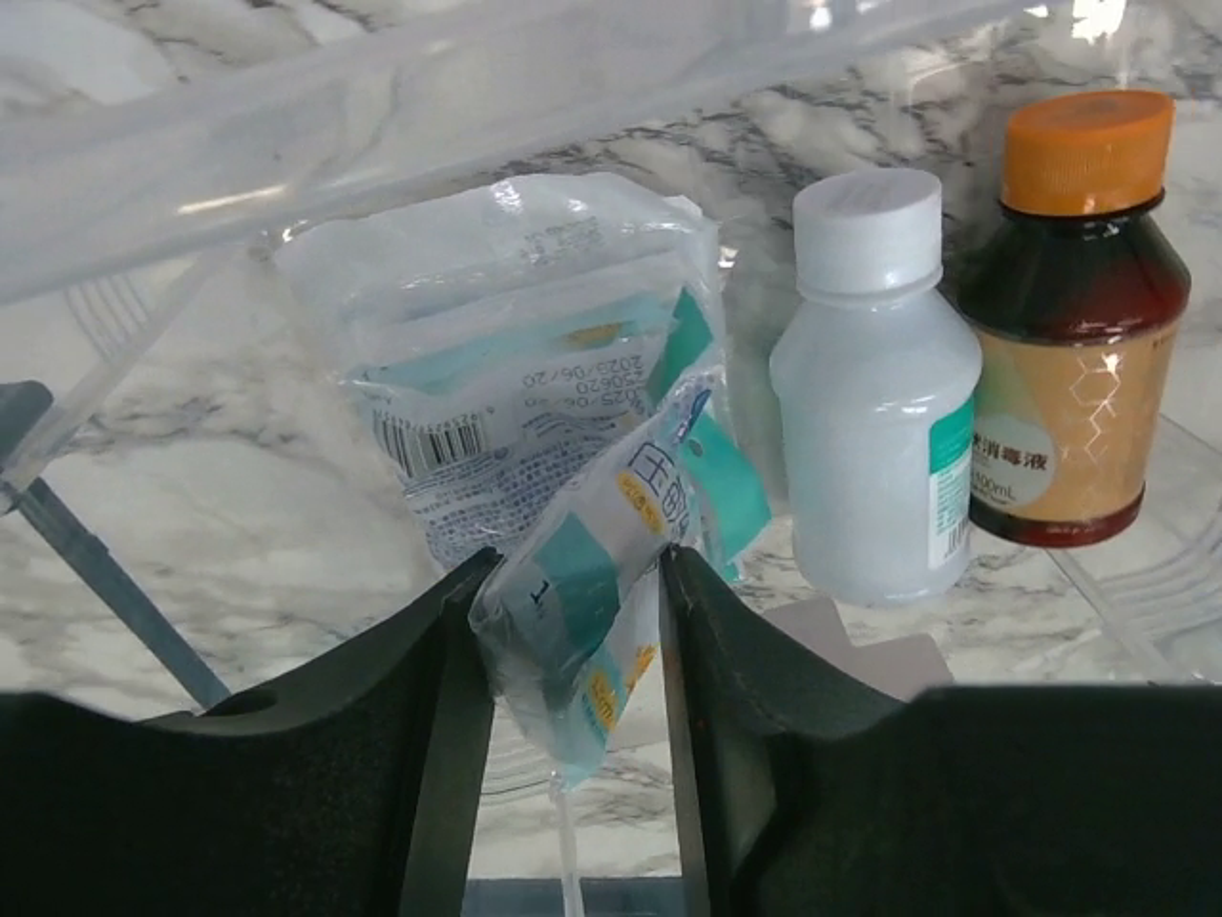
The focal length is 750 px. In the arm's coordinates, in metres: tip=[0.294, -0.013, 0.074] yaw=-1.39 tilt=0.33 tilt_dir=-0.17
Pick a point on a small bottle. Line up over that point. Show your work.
Small bottle: pixel (875, 362)
Going straight down, the gripper lands at: (581, 561)
Offset right in the picture ≈ 0.062 m
Offset up in the picture ≈ 0.032 m
Picture right, in the arm's axes = (cos(yaw), sin(yaw)) = (cos(-1.39), sin(-1.39)) = (0.180, -0.984)
Picture up, in the arm's axes = (-sin(yaw), cos(yaw)) = (0.984, 0.180)
Move = offset right × picture right + offset up × picture up = 0.062 × (0.180, -0.984) + 0.032 × (0.984, 0.180) = (0.043, -0.055) m
Target = tip + move = (0.294, -0.013) + (0.043, -0.055) = (0.337, -0.068) m
Distance to move = √(0.043² + (-0.055)²) = 0.070 m
Lined up before moving (within 0.02 m)? 0.070 ≥ 0.02, so no
